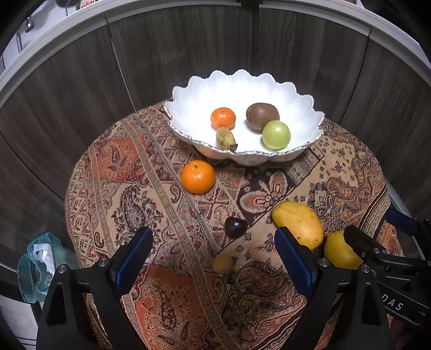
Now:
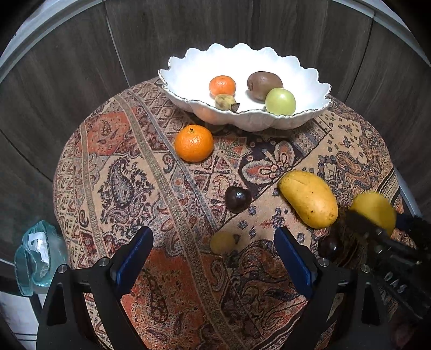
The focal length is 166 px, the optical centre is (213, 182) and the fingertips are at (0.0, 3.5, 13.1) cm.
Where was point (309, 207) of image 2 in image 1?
[296, 234]
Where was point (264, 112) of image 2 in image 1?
[259, 153]
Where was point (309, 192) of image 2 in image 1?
[296, 221]
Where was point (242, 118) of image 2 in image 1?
[240, 157]
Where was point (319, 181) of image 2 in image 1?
[307, 210]
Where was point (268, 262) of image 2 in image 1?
[260, 279]
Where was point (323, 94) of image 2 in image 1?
[316, 123]
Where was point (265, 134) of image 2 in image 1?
[261, 165]
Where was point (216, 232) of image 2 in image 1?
[217, 255]
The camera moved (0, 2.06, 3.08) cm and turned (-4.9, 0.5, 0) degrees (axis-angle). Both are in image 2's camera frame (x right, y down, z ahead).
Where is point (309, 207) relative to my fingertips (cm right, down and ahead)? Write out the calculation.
In image 1: (296, 234)
Lens distortion: noticeable, but triangulation still works here
Without the rotation = (296, 234) rotated by (4.9, -0.5, 0) degrees = (292, 219)
Disparity in x = 292 - 309 = -17 px
Pixels from centre = 292 - 213 = 79 px
Depth = (focal length * move right - pixels from centre * move ahead) / disparity = (166 * 0 - 79 * 3.08) / (-17) = (0 - 243.32) / (-17) = -243.32 / (-17) = 14.3 cm
Right of the camera: about 9.5 cm
Down from the camera: about 2.4 cm
From the fingertips = (right, down, depth) - fingertips = (9.5, 2.4, 14.3) - (0.0, 3.5, 13.1) = (9.5, -1.1, 1.2) cm
Would the fingertips close on that exact spot? no
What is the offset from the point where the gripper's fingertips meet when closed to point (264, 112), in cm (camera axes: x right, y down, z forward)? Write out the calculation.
In image 1: (259, 153)
Lens distortion: too large to triangulate
Depth by eye: about 14.7 cm
Right of the camera: about 5.0 cm
Down from the camera: about -6.8 cm
From the fingertips = (right, down, depth) - fingertips = (5.0, -6.8, 14.7) - (0.0, 3.5, 13.1) = (5.0, -10.3, 1.6) cm
Would the fingertips close on that exact spot? no
